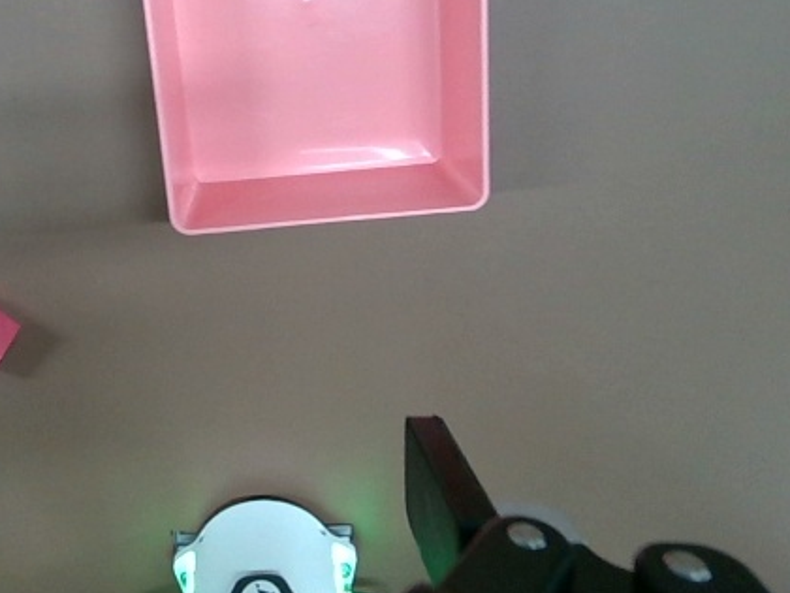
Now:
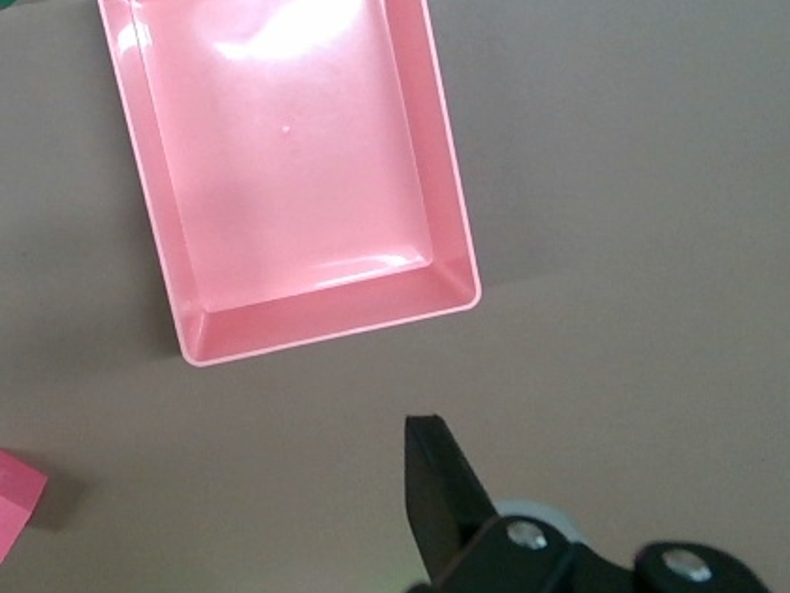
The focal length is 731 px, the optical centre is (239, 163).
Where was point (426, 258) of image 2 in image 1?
[433, 155]
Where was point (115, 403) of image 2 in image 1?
[95, 262]
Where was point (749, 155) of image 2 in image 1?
[789, 90]
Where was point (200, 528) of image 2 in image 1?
[167, 391]
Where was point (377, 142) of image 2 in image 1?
[402, 25]
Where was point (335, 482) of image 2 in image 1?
[307, 364]
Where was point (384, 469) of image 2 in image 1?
[357, 358]
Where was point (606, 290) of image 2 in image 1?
[611, 211]
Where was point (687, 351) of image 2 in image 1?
[678, 280]
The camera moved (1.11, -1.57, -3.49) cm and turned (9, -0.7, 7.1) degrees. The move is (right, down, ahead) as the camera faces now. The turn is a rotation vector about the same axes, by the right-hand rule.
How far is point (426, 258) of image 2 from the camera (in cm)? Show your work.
Match in image 1: (433, 155)
Lens distortion: small
Corrected for the turn = (433, 155) rotated by (-9, 0.7, -7.1) degrees = (449, 246)
Disparity in x = 449 − 426 = 23 px
Pixels from centre = 449 − 239 = 210 px
Depth = (focal length × move right − pixels from centre × move ahead) ÷ disparity = (731 × 1.11 − 210 × (-3.49)) ÷ 23 = (811.41 − (-732.9)) ÷ 23 = 1544.31 ÷ 23 = 67.1 cm
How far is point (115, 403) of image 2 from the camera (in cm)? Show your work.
Match in image 1: (95, 262)
Lens distortion: small
Corrected for the turn = (95, 262) rotated by (-9, 0.7, -7.1) degrees = (120, 399)
Disparity in x = 120 − 115 = 5 px, too small to triangulate
Depth by eye ≈ 68.8 cm
